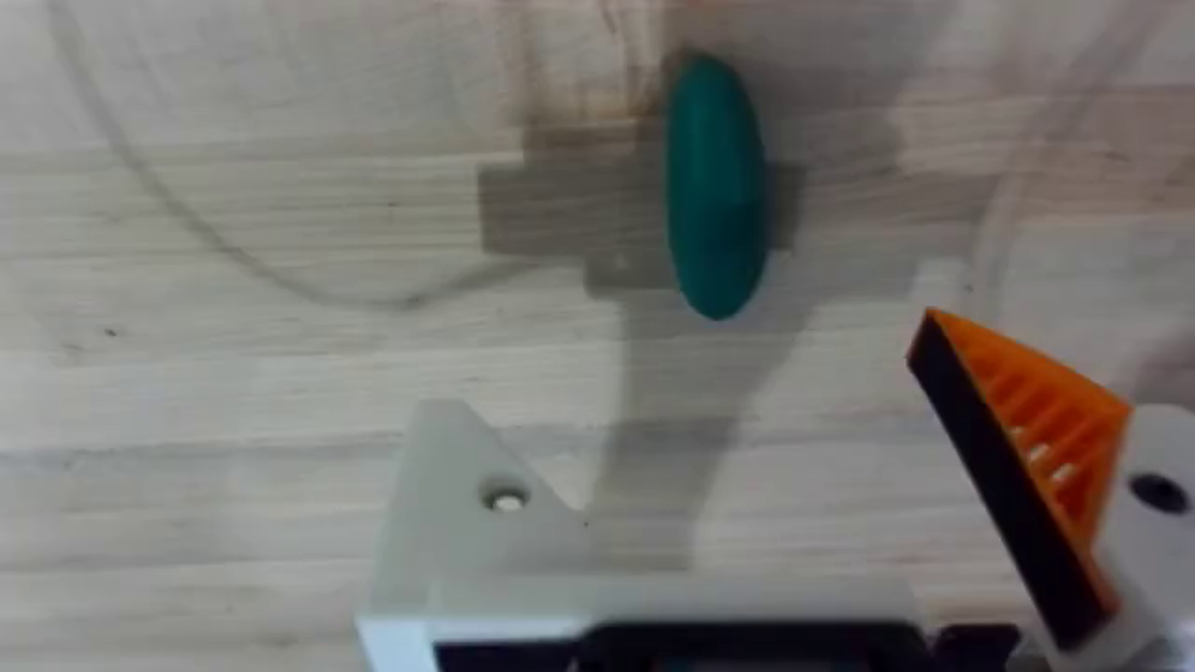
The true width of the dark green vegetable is 3.3 centimeters.
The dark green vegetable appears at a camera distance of 21.1 centimeters.
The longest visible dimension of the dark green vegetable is 8.6 centimeters.
